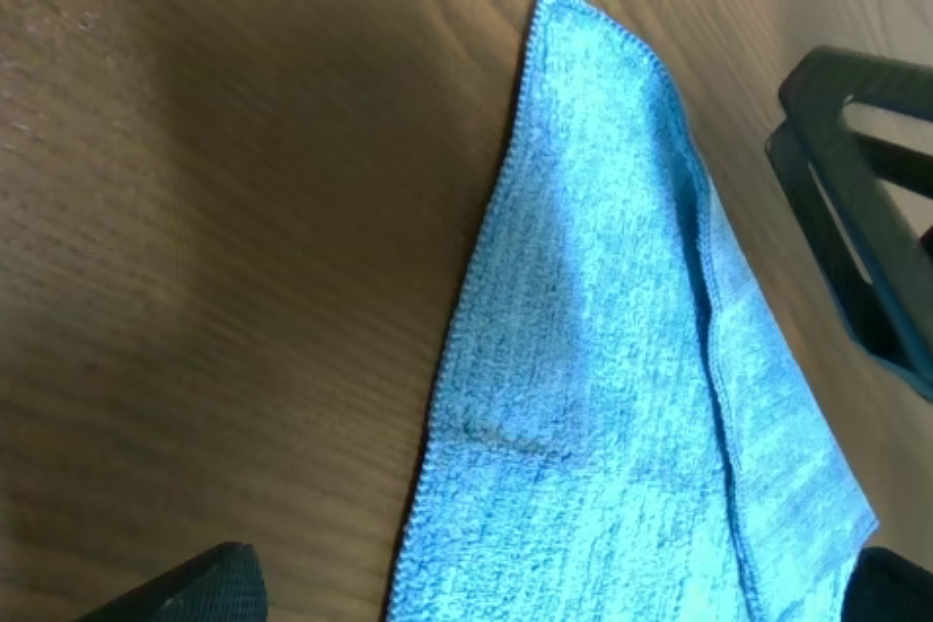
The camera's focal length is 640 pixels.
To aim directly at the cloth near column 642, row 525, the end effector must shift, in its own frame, down.
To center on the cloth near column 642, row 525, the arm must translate right.
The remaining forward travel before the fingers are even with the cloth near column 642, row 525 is 4.8 inches.
